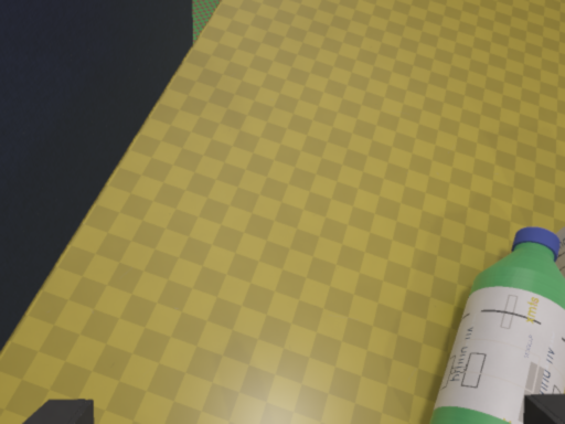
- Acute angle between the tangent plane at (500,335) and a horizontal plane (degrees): 35
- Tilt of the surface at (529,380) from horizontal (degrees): 0
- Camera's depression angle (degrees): 58
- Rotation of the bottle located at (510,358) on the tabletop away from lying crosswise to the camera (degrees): 64
